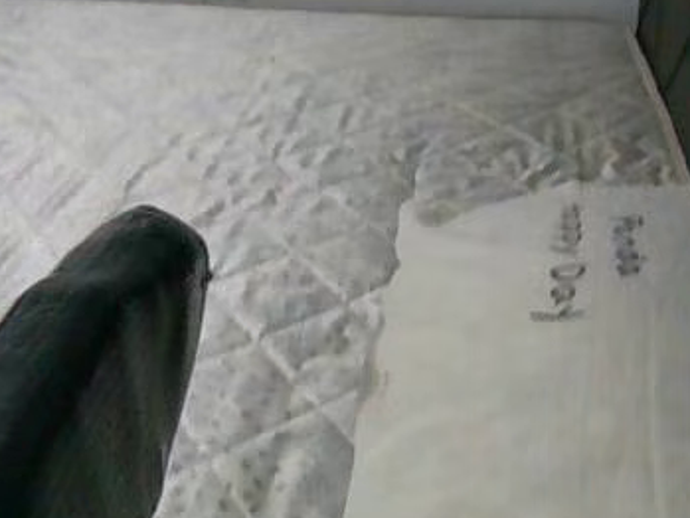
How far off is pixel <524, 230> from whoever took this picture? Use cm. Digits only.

60.4

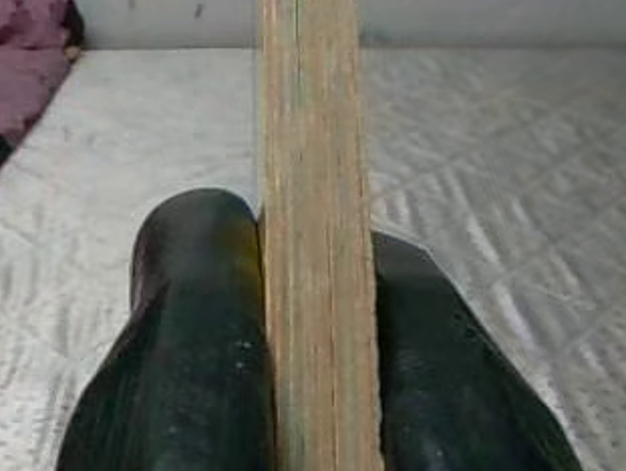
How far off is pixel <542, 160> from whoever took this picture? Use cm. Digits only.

109.1

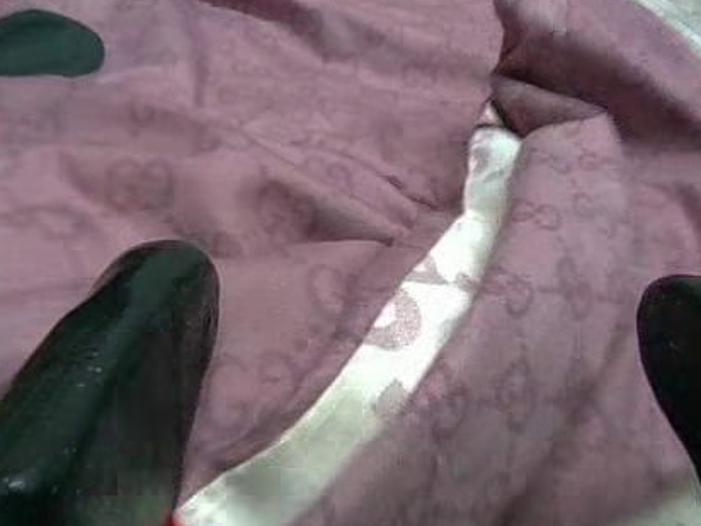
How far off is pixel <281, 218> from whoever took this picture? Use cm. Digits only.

16.0

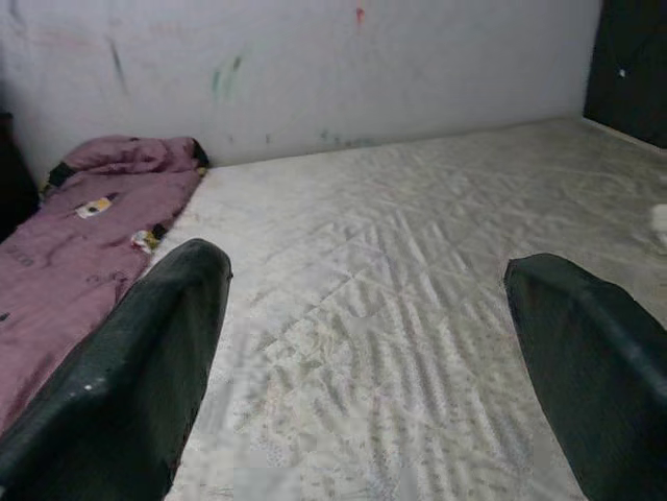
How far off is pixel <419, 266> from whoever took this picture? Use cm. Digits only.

79.7

